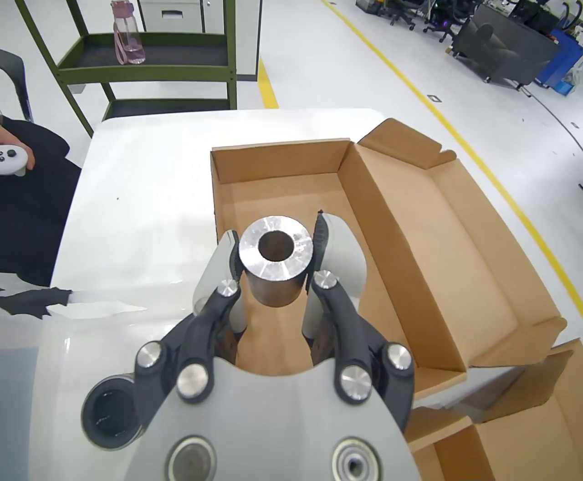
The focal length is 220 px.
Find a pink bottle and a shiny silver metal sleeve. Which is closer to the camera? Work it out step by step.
Pink bottle: pixel (128, 44), depth ≈ 79.4 cm
Shiny silver metal sleeve: pixel (278, 284), depth ≈ 10.3 cm
Comparison: 10.3 < 79.4
Closer to the camera: shiny silver metal sleeve
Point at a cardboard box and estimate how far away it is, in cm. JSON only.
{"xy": [452, 288], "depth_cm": 23.8}
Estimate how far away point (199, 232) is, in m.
0.31
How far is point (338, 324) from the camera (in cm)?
7.3
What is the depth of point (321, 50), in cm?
204.8
